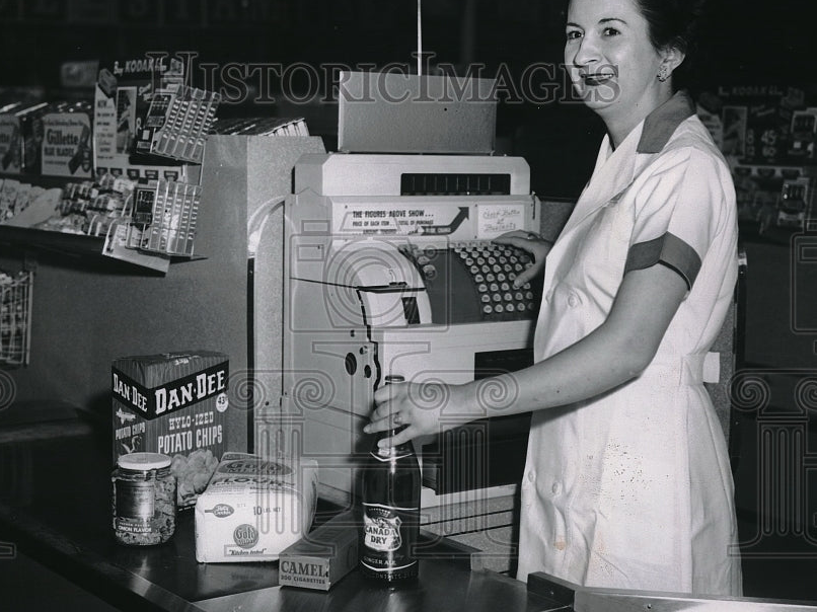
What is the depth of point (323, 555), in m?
1.751
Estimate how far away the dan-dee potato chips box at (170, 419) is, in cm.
214.5
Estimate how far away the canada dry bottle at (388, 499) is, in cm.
175.6
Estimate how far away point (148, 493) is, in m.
1.950
